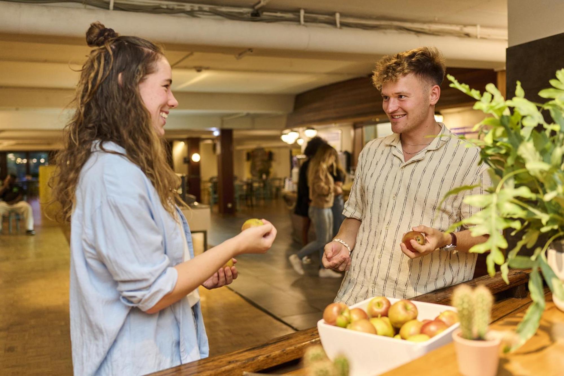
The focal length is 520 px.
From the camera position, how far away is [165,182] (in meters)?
1.43

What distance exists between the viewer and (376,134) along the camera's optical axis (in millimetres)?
11758

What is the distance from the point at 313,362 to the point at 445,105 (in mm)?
8278

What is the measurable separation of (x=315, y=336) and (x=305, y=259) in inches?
270

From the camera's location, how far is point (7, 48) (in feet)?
23.0

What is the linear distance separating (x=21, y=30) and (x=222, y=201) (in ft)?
39.1

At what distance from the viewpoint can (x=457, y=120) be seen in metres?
9.34

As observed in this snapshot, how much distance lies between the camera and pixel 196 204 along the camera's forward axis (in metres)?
8.91

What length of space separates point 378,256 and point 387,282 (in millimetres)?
113

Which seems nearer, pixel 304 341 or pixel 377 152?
pixel 304 341

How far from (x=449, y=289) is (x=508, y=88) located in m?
2.59

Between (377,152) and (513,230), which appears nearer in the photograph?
(377,152)

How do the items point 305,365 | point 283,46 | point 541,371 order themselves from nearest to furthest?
point 305,365
point 541,371
point 283,46

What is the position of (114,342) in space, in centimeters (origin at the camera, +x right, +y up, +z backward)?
(-45, -42, -139)

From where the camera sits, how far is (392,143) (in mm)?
2326

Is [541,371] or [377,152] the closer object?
[541,371]

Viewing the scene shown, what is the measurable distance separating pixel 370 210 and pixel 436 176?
1.09ft

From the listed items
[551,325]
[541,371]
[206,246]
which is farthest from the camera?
[206,246]

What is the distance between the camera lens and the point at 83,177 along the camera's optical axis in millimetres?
1360

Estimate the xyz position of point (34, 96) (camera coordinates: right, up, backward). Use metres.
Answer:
(-5.26, 1.95, -11.07)

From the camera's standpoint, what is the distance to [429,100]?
2.20 m

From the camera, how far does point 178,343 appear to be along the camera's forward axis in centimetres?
149

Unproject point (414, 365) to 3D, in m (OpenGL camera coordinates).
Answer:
(0.29, -0.38, -1.12)
